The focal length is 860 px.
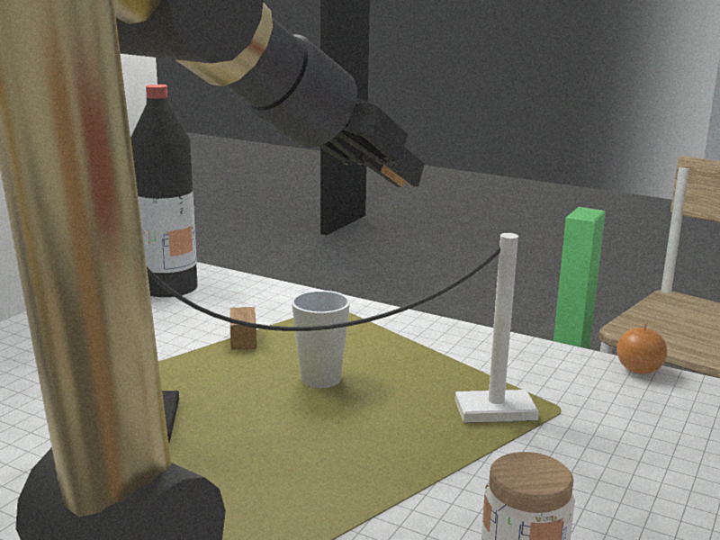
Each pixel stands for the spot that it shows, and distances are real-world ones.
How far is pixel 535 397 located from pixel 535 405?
4.8 cm

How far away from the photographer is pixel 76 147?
441mm

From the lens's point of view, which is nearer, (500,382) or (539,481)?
(539,481)

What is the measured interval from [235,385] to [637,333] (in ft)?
1.65

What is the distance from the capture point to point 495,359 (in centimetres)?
96.4

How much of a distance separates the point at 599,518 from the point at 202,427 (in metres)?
0.43

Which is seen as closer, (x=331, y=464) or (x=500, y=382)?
(x=331, y=464)

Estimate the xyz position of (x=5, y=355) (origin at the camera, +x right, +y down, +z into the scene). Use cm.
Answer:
(-45.8, 11.0, 111.7)

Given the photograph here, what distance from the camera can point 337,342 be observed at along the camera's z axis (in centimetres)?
102.2

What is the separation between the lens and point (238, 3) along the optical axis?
571 mm

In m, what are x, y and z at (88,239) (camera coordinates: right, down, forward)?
(-0.144, -0.016, 0.460)

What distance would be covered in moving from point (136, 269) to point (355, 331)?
0.72m

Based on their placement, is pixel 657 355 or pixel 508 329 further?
pixel 657 355

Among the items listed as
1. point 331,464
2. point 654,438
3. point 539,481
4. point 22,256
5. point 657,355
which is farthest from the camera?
point 657,355

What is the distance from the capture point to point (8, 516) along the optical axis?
800mm

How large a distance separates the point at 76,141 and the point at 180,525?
0.25 meters

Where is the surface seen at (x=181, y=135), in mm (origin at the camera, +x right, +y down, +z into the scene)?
(-259, -195, 1255)

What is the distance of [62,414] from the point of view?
1.644ft

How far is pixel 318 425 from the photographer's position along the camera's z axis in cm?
96.0

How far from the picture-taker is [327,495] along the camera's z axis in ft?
2.74

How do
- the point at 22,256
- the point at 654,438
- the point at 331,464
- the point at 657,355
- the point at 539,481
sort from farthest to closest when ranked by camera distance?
the point at 657,355 → the point at 654,438 → the point at 331,464 → the point at 539,481 → the point at 22,256

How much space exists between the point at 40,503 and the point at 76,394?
0.10m

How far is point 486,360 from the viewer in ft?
3.69
